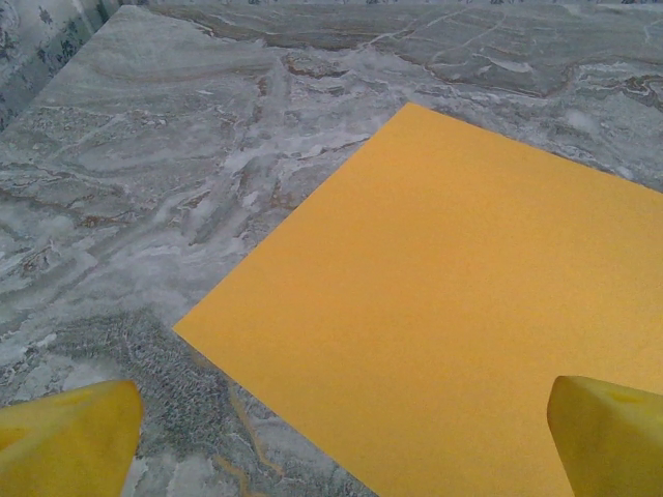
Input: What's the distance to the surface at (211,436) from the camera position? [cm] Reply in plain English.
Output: Relative to the camera, the surface at (211,436) sits at a depth of 14 cm.
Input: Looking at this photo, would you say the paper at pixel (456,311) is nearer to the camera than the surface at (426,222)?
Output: Yep.
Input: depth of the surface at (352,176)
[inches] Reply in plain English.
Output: In camera coordinates, the surface at (352,176) has a depth of 9 in.
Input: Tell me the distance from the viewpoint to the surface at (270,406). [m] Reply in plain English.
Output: Looking through the camera, the surface at (270,406) is about 0.15 m away.
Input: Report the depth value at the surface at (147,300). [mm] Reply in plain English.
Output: The surface at (147,300) lies at roughly 180 mm from the camera.
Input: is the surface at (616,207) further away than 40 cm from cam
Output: Nope.
